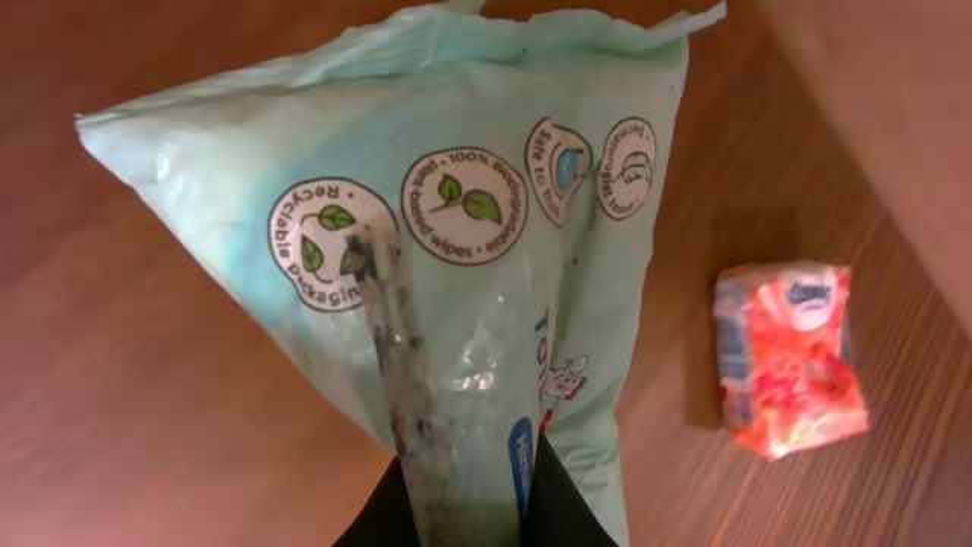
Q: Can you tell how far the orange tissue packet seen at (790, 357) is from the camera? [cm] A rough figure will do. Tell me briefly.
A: In camera coordinates, the orange tissue packet seen at (790, 357) has a depth of 19 centimetres.
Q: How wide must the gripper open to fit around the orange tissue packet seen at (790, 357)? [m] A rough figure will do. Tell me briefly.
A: In reality, the orange tissue packet seen at (790, 357) is 0.05 metres wide.
